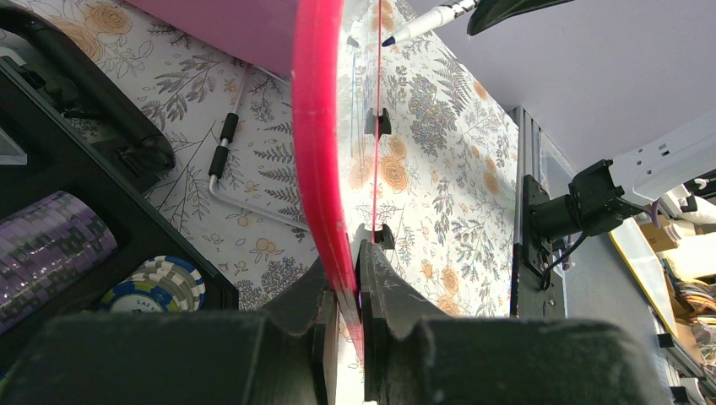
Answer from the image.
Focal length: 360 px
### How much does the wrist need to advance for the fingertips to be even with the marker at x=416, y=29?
About 10.4 centimetres

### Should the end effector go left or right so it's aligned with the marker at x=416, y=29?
Right

